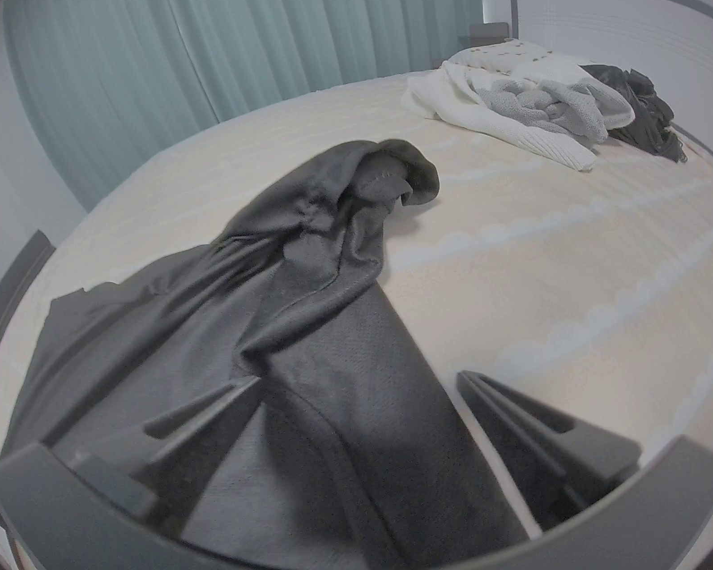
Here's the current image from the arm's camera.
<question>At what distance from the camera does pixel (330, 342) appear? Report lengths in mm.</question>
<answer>Around 108 millimeters.</answer>
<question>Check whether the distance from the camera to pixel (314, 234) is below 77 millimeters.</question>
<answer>No.</answer>
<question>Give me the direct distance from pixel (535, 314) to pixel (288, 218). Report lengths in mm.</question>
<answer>Around 147 millimeters.</answer>
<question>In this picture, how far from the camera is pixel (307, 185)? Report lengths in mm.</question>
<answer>Around 121 millimeters.</answer>
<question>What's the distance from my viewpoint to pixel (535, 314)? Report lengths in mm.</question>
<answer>Around 101 millimeters.</answer>
